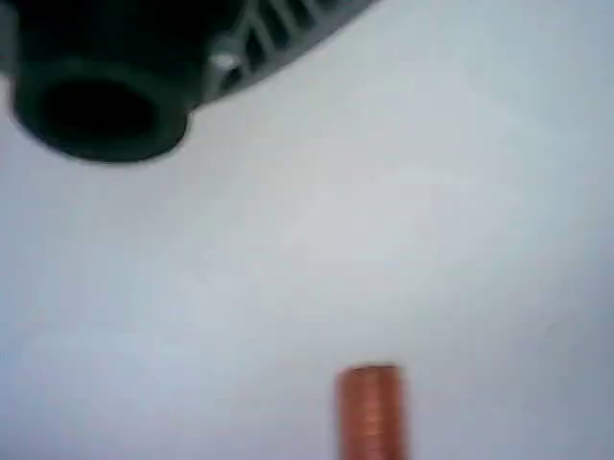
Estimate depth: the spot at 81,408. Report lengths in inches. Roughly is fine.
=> 8 inches
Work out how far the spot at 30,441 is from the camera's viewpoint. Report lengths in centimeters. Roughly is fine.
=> 21 centimeters
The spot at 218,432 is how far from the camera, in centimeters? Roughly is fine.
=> 20 centimeters
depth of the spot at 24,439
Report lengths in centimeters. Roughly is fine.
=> 21 centimeters
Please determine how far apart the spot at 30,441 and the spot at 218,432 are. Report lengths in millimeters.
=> 97 millimeters
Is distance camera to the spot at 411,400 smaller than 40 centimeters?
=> yes
